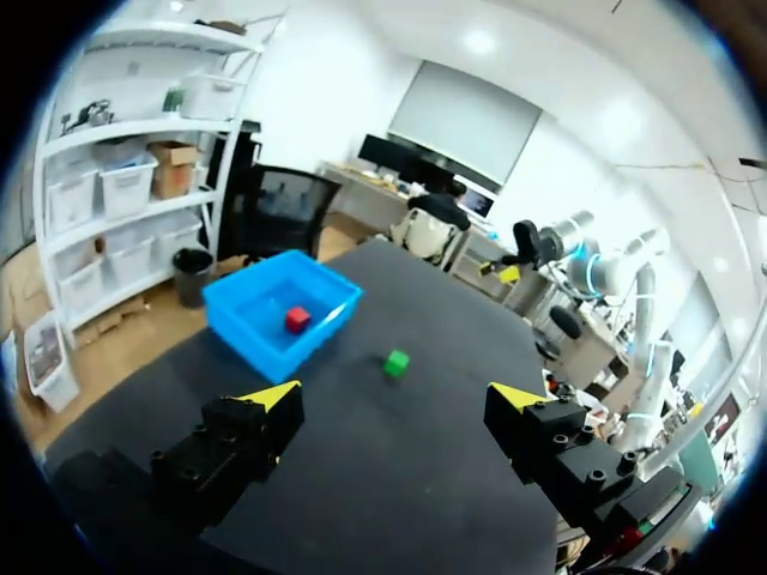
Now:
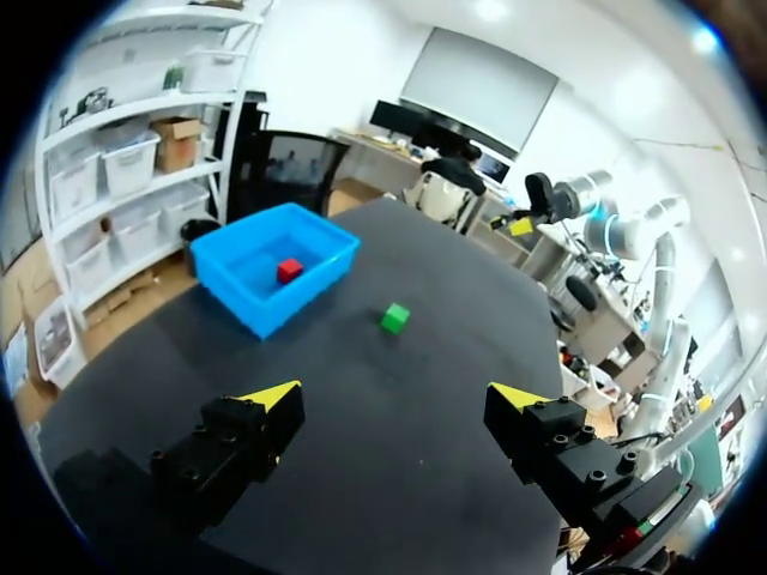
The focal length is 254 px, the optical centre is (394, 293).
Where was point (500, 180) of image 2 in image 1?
[484, 214]
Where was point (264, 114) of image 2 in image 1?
[257, 145]
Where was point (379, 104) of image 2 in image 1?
[367, 138]
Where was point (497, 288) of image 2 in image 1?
[485, 326]
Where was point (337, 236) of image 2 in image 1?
[340, 285]
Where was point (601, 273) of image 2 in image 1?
[584, 301]
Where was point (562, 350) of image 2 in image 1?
[548, 378]
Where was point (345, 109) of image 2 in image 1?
[335, 143]
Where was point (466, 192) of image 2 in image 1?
[451, 228]
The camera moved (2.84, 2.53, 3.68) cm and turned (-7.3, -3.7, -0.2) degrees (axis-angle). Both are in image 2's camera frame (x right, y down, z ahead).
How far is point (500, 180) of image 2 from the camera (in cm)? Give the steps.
In image 1: (484, 214)
Lens distortion: too large to triangulate
Estimated depth: about 258.5 cm
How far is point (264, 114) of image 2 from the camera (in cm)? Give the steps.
In image 1: (257, 145)
Lens distortion: too large to triangulate
Estimated depth: about 126.5 cm
